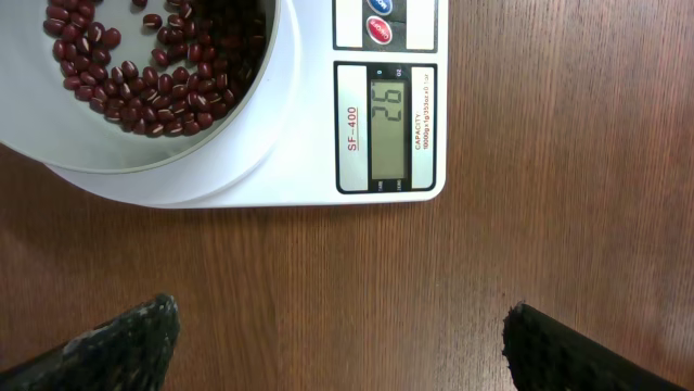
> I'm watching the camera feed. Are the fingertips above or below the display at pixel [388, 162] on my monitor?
Below
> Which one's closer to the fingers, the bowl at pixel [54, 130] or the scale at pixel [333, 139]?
The scale
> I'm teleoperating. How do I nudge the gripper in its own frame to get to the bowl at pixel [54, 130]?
114 millimeters left, then 35 millimeters up, then 63 millimeters forward
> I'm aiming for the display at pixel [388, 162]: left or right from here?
Right
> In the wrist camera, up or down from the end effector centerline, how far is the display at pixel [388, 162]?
4 millimeters up
